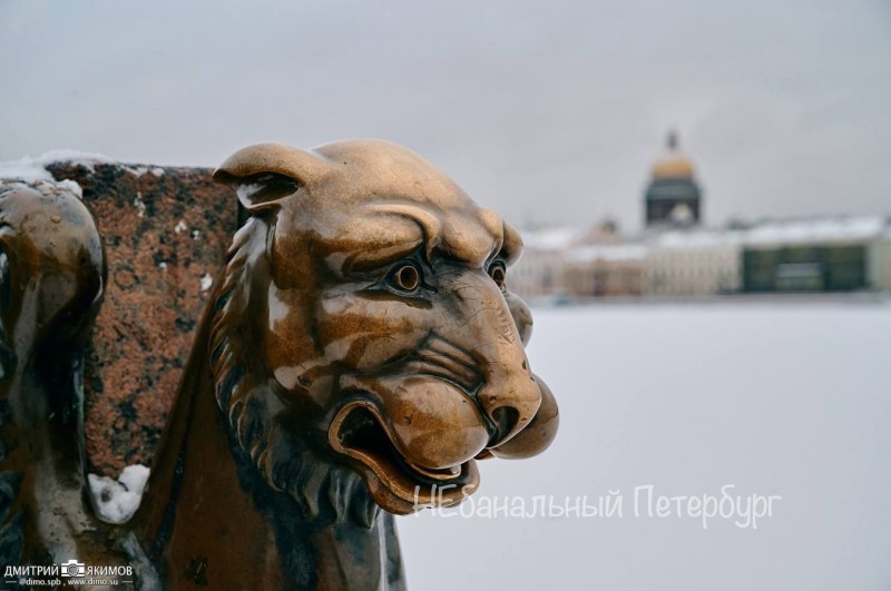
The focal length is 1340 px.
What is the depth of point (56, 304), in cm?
102.0
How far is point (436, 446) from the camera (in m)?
0.943
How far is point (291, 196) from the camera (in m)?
0.993
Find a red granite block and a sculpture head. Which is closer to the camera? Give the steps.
Red granite block: at (147, 296), depth: about 131.9 cm
Sculpture head: at (371, 327), depth: about 95.8 cm
Comparison: 95.8 < 131.9
Closer to the camera: sculpture head
